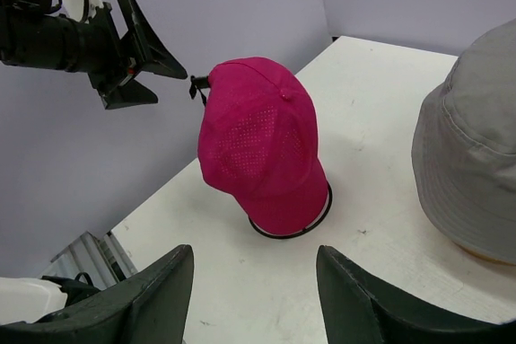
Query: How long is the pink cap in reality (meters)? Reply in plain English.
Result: I make the pink cap about 0.253m.
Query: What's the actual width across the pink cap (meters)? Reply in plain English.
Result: I'd say 0.149m.
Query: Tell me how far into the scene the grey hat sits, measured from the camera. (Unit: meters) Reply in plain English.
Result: Approximately 0.295m.
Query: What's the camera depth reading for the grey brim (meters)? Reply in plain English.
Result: About 0.339m.
